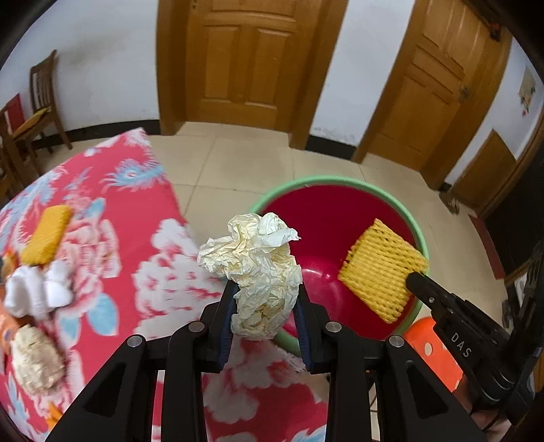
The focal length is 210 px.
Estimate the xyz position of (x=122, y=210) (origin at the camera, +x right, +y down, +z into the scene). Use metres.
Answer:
(-0.157, -0.024, 0.188)

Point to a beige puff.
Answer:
(34, 357)

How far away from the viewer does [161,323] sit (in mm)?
136

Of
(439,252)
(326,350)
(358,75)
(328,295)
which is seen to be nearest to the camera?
(326,350)

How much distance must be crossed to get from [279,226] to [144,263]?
0.126 metres

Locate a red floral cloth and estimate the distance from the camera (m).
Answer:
(143, 244), 0.171 m

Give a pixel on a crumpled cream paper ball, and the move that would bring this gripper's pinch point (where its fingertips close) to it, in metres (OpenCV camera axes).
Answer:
[260, 272], offset (-0.003, -0.014, -0.022)

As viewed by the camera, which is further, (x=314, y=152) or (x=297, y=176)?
(x=314, y=152)

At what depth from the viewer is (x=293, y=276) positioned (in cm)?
11.1

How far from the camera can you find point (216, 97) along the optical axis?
1.199 metres

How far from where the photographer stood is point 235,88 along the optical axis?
45.40 inches

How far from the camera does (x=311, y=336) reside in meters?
0.071

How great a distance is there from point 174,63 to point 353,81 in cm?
106.2

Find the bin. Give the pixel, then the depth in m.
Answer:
(340, 180), 0.288 m

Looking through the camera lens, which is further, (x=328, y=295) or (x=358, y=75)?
(x=358, y=75)

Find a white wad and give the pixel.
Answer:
(37, 292)

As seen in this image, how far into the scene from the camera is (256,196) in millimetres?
1008

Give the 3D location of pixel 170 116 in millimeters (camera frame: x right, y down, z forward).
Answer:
(-631, -752, 1106)

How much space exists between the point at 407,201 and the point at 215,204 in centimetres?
126.4

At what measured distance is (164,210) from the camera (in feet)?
0.647

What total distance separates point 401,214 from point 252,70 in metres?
1.313

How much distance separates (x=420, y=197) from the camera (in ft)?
4.316
